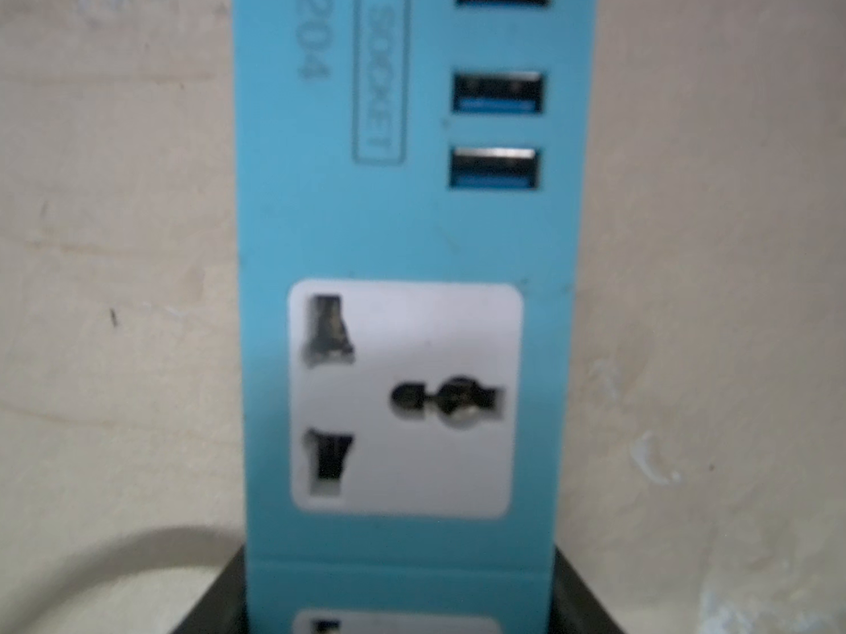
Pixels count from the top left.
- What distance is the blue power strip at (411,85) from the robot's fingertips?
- That's about 3.6 in.
